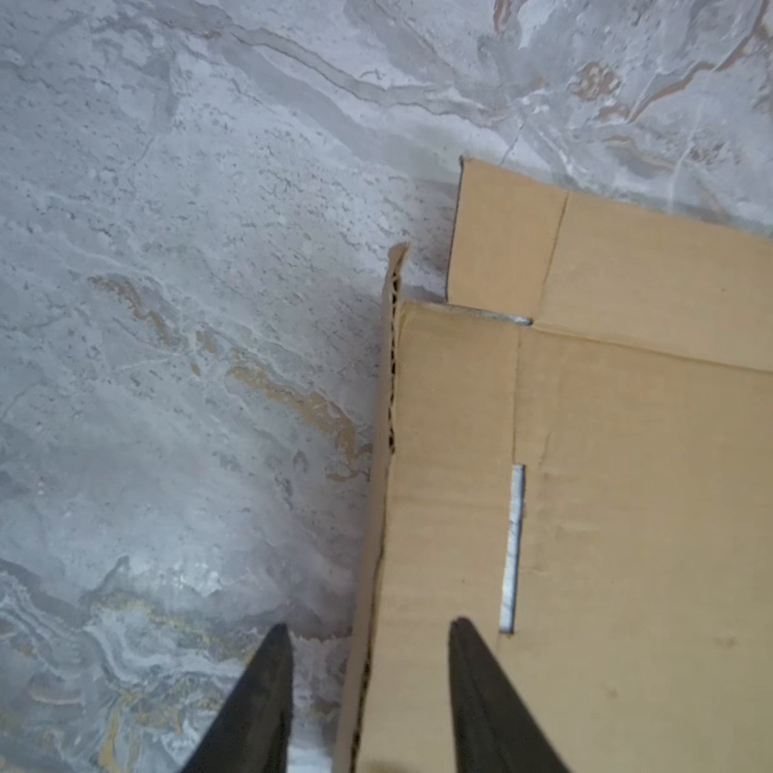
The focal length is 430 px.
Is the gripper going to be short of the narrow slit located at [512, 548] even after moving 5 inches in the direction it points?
No
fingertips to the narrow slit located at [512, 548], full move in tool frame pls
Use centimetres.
Right 5.5 centimetres / down 3.2 centimetres / forward 6.0 centimetres
